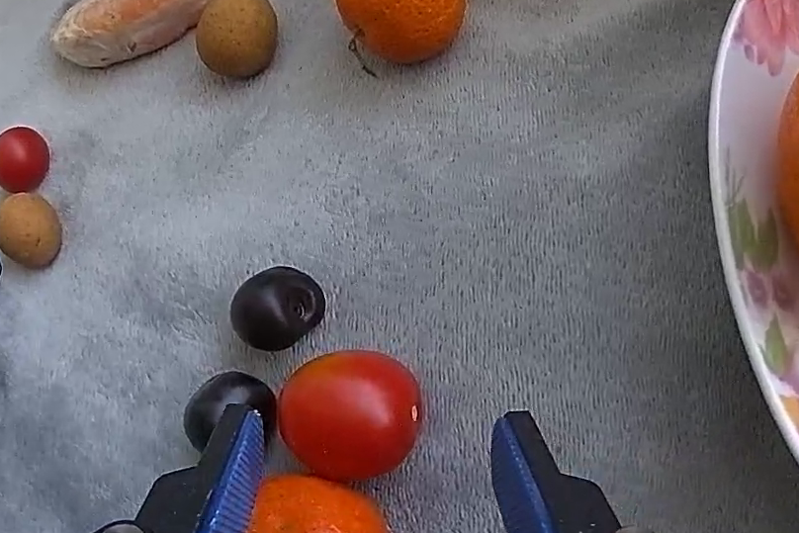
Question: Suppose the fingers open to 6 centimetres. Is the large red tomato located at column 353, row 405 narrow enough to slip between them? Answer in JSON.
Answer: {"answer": true}

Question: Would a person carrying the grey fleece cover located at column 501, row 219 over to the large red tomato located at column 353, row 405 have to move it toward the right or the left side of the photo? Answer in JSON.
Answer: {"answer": "left"}

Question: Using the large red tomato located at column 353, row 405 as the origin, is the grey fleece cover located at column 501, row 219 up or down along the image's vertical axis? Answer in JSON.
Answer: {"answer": "up"}

